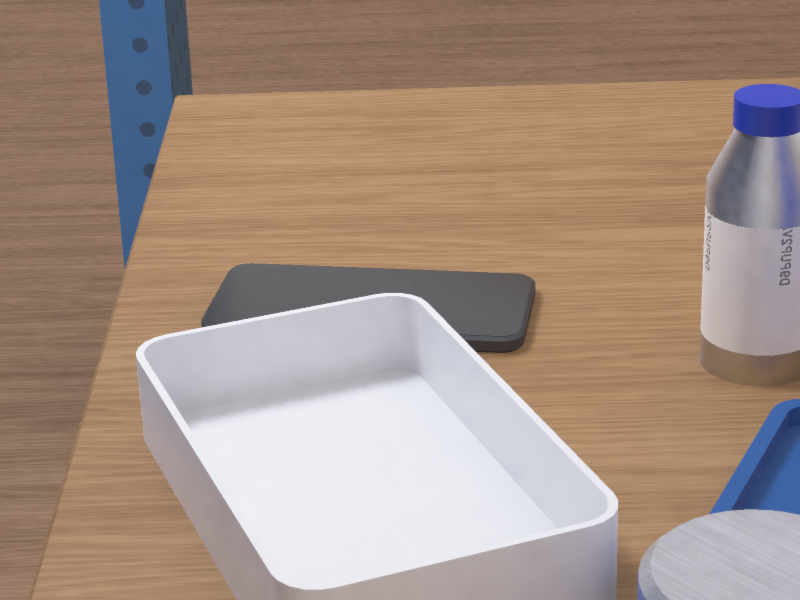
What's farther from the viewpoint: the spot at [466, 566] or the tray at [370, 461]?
the tray at [370, 461]
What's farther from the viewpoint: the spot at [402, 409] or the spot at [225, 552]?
the spot at [402, 409]
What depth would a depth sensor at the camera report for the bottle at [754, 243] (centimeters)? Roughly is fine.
85 centimeters
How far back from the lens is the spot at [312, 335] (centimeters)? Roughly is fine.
87 centimeters
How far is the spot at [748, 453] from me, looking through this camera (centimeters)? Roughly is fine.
80 centimeters
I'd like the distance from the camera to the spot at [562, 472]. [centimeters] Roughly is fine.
75 centimeters
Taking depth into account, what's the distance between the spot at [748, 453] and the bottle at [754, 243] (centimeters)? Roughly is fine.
10 centimeters
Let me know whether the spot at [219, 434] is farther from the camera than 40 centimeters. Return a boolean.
true
